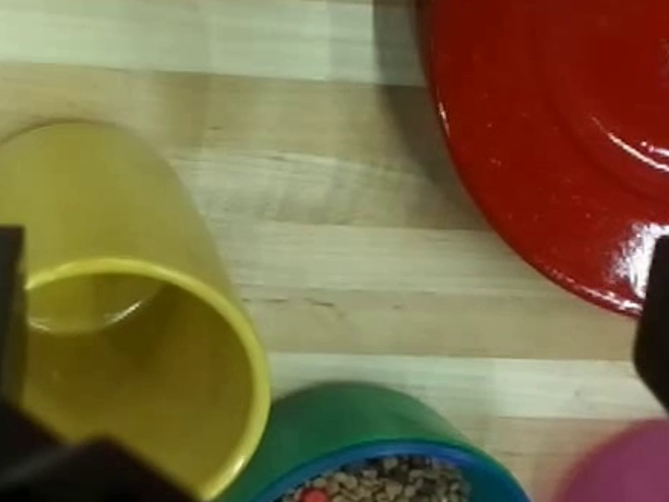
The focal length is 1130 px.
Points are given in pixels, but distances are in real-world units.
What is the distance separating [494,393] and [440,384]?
23 mm

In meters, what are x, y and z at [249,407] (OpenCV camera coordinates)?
(-0.023, 0.041, 0.300)

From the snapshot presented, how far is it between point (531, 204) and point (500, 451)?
12.3 cm

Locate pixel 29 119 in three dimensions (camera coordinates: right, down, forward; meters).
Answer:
(-0.096, -0.041, 0.346)

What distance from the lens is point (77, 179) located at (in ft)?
1.007

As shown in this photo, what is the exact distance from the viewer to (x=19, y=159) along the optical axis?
0.327m

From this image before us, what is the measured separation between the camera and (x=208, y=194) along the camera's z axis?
377 millimetres

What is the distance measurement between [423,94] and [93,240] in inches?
5.80

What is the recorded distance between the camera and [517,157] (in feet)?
1.245

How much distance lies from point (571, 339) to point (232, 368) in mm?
179

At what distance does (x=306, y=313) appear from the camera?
0.410 metres

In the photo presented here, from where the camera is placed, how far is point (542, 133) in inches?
15.14

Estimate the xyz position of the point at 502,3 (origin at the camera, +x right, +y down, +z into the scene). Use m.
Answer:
(0.051, -0.077, 0.360)

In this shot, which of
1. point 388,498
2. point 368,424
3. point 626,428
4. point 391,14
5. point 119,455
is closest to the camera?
point 119,455

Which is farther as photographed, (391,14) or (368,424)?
(368,424)

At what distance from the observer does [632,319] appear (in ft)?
1.486

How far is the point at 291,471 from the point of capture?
377mm

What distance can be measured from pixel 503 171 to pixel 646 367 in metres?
0.210

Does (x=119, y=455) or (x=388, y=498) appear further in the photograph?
(x=388, y=498)

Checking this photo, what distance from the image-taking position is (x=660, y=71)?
399 mm

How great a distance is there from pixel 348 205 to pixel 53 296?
0.105 metres

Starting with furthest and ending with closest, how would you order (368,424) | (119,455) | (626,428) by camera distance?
1. (626,428)
2. (368,424)
3. (119,455)

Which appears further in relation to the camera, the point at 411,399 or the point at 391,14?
the point at 411,399
